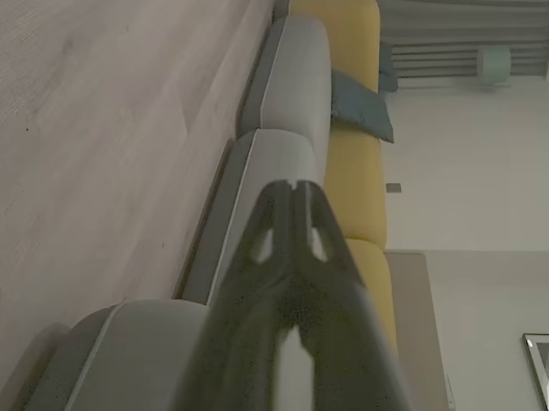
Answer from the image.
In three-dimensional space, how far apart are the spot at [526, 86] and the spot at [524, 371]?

around 8.7 feet

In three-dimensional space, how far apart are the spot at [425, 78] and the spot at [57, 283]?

around 13.4 feet

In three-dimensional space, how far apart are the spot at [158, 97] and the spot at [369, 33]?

around 7.1 feet

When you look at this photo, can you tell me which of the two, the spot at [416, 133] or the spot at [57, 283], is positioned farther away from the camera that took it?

the spot at [416, 133]

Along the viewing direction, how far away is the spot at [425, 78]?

around 14.5 feet

